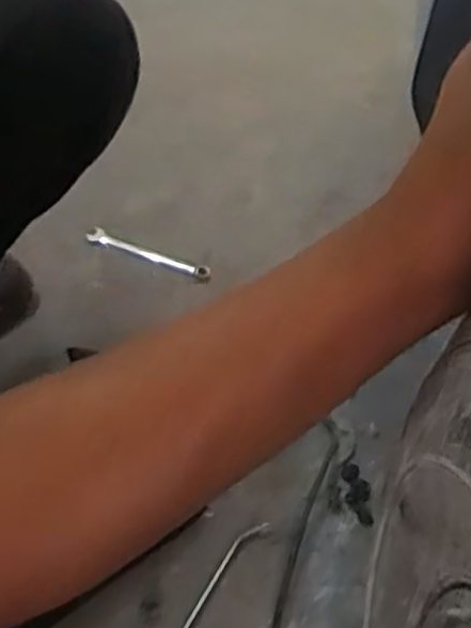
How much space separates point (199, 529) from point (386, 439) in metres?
0.188

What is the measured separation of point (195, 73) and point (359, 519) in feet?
2.325

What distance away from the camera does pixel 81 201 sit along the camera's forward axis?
89.2 centimetres

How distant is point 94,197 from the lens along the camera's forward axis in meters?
0.899

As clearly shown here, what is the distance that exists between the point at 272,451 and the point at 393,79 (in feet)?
3.107

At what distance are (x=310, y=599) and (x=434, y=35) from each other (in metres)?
0.468

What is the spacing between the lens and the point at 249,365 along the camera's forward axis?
270mm

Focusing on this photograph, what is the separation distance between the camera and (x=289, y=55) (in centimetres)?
112.2

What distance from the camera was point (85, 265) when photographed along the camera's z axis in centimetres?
84.7

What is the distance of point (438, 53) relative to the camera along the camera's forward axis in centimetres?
28.5

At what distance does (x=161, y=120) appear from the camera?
100.0cm

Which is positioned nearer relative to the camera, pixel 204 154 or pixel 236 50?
pixel 204 154

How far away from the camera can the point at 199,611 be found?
0.609 m

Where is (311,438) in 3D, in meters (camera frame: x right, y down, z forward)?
(0.076, 0.121, 0.719)

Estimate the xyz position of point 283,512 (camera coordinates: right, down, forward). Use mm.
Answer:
(44, 174, 650)

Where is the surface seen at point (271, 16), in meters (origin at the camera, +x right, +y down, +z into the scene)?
(0.061, -0.492, 1.187)

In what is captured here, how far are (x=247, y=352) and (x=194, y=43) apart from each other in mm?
954

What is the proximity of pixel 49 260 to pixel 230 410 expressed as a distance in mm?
616

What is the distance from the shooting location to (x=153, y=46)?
1.105 meters
